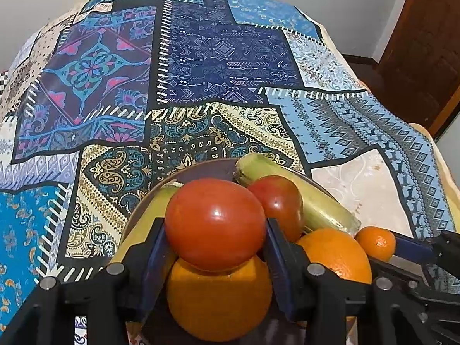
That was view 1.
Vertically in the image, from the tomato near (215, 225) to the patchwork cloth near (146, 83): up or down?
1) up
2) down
1) up
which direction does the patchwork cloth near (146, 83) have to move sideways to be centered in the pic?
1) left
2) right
2) right
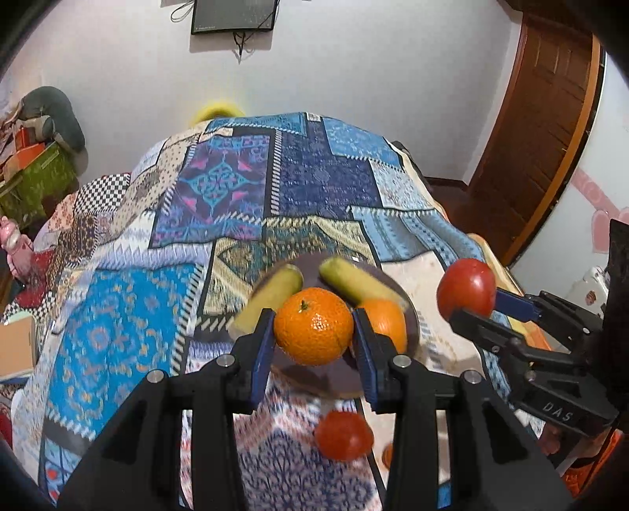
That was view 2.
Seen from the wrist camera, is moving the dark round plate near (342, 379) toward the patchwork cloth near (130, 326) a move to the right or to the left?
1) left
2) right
1) left
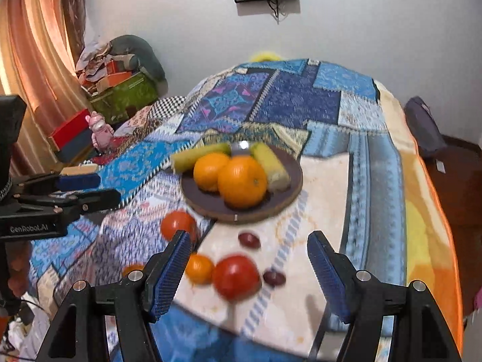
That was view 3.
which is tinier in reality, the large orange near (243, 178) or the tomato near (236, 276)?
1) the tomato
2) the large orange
1) the tomato
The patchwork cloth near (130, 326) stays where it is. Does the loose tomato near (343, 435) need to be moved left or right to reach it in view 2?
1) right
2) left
2) left
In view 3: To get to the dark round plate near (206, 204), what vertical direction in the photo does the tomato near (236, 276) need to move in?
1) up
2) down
1) up
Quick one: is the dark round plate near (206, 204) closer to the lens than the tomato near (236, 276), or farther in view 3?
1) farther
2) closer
1) farther
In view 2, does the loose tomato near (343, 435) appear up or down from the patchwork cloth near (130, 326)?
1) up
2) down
2) down
